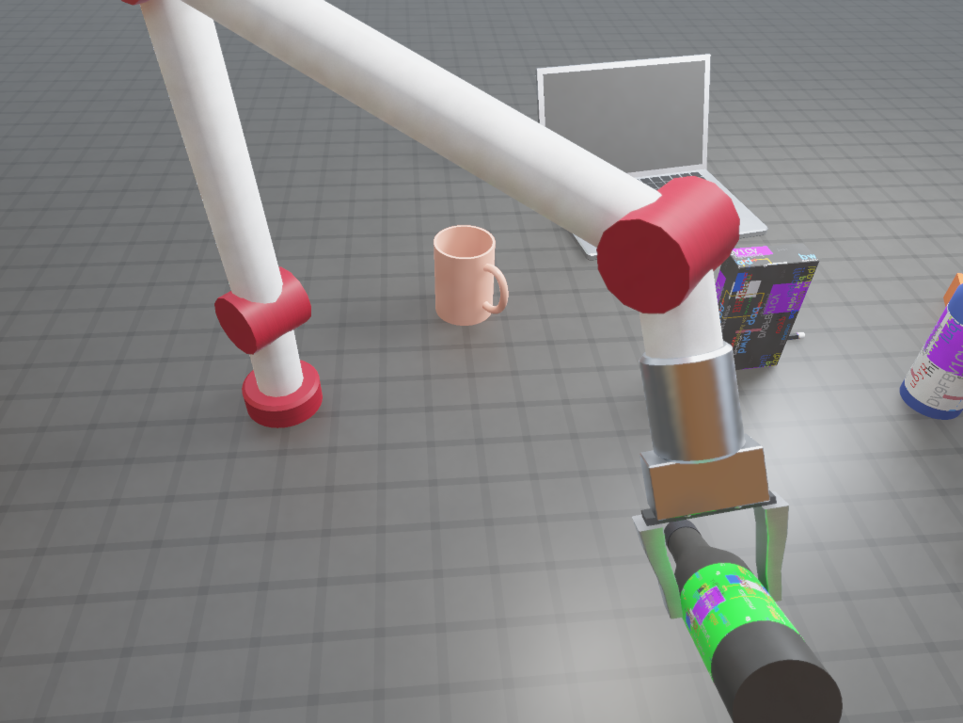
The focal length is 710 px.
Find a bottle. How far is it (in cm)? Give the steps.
Position in the image: (747, 638)
Endpoints: (703, 660), (776, 605)
Size in the image = sqrt((776 - 703)^2 + (660 - 605)^2) = 91 px
Physical size ≈ 5.7 cm
Depth = focal length * physical size / size in the image = 710 * 5.7 / 91 = 44.5 cm
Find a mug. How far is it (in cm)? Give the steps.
Position in the image: (466, 276)
Endpoints: (469, 226), (472, 324)
Size in the image = sqrt((472 - 469)^2 + (324 - 226)^2) = 98 px
Physical size ≈ 12.7 cm
Depth = focal length * physical size / size in the image = 710 * 12.7 / 98 = 92.0 cm
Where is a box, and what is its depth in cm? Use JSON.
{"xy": [762, 299], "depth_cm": 81.4}
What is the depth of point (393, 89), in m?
0.472
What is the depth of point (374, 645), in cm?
61.8
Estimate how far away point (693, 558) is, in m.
0.519
